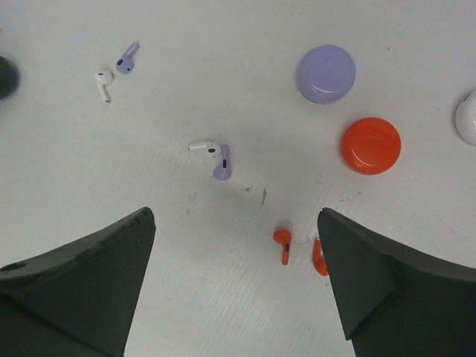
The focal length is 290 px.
To line up with the white earbud seen at (x=213, y=149), the gripper must shift left.
To line the gripper up with the pale lavender earbud seen at (x=124, y=66), it needs to move 11 centimeters left.
